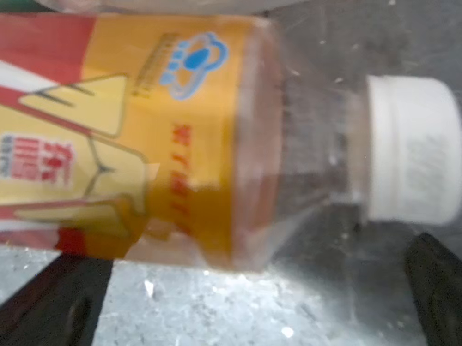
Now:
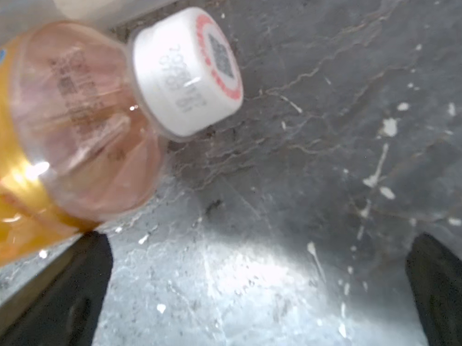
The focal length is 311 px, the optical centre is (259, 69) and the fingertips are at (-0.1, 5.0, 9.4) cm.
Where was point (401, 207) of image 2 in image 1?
out of view
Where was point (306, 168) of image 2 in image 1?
out of view
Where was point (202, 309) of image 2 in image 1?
[340, 339]
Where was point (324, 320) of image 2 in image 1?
out of view
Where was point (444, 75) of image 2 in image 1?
out of view
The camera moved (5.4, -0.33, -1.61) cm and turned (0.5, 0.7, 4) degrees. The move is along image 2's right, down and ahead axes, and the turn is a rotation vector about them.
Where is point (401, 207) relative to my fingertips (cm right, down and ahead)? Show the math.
Same point in image 1: out of view, so can't triangulate
Depth by eye ≈ 10.2 cm
Right of the camera ≈ 4.7 cm
Down from the camera ≈ 4.3 cm
Offset = (right, down, depth) - fingertips = (4.7, 4.3, 10.2) - (-0.1, 5.0, 9.4) = (4.8, -0.7, 0.8) cm
Would closing now pinch that exact spot? maybe
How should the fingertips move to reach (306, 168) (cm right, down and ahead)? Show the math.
Same point in image 1: out of view, so can't triangulate
Depth by eye ≈ 10.9 cm
Right of the camera ≈ 1.7 cm
Down from the camera ≈ 3.3 cm
Offset = (right, down, depth) - fingertips = (1.7, 3.3, 10.9) - (-0.1, 5.0, 9.4) = (1.8, -1.7, 1.5) cm
Would closing now pinch that exact spot? no
